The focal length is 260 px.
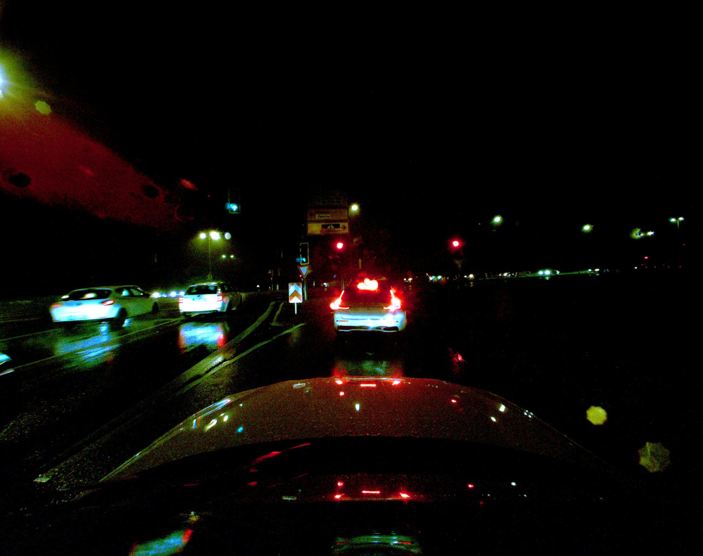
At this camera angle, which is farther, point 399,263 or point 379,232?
point 399,263

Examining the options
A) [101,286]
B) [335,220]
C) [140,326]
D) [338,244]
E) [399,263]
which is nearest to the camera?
[140,326]

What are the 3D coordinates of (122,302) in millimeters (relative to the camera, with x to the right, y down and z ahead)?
(-8333, 923, 9363)

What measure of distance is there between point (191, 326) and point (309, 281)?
457cm

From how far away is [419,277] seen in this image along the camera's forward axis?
127 ft

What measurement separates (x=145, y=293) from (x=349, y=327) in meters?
9.81

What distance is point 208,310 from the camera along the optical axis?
10081mm

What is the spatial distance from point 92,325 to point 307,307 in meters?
7.15

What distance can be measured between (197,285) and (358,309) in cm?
770

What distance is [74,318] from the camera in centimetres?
820

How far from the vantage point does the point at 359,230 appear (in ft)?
51.5

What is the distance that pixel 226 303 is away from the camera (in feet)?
35.4

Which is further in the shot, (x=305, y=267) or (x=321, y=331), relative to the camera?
(x=305, y=267)

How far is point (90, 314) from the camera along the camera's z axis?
27.4ft

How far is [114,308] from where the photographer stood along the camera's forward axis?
8921 mm

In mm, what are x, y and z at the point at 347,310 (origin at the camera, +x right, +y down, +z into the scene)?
(-204, 797, 6163)

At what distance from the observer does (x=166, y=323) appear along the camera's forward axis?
935 centimetres

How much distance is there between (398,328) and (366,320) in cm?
74

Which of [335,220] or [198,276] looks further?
[335,220]

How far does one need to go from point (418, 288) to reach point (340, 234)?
37.7 ft

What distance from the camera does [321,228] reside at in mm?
15506

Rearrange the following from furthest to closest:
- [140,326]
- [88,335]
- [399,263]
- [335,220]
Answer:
[399,263]
[335,220]
[140,326]
[88,335]

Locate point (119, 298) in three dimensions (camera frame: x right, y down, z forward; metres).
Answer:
(-8.42, 0.77, 9.34)
